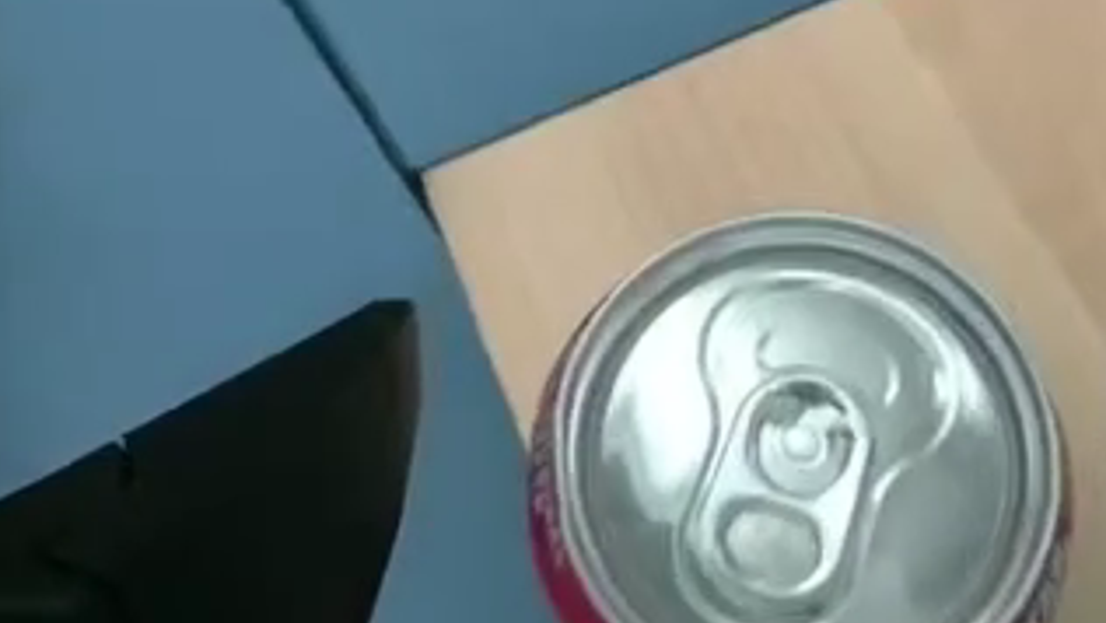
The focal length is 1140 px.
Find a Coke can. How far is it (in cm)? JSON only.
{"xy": [799, 484], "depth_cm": 12.2}
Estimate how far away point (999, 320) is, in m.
0.125
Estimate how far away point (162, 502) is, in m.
0.066
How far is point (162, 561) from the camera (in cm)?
6.2
